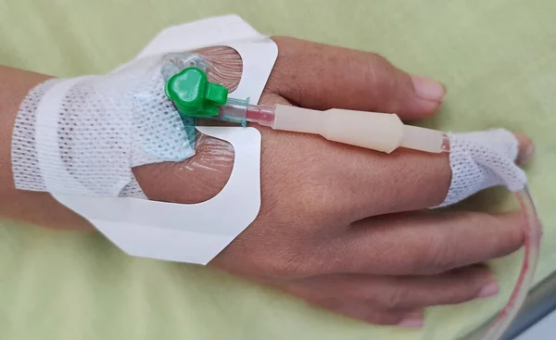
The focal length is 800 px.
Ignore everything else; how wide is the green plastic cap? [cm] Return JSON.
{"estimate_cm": 1.6}
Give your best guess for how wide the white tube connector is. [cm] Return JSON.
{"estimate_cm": 1.2}
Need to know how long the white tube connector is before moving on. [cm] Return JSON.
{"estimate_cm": 6.2}
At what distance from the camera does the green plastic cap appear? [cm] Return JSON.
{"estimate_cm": 27.5}
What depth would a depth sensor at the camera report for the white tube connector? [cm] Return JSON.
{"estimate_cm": 29.3}
